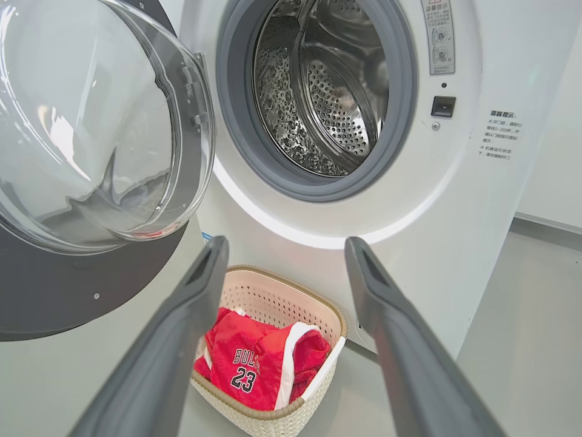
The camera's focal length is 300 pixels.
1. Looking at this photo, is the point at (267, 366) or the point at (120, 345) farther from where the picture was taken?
the point at (120, 345)
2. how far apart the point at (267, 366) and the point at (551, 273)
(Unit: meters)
0.712 metres
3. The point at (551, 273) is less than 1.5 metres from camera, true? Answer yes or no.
yes
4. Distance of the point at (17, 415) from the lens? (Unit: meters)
0.440 metres
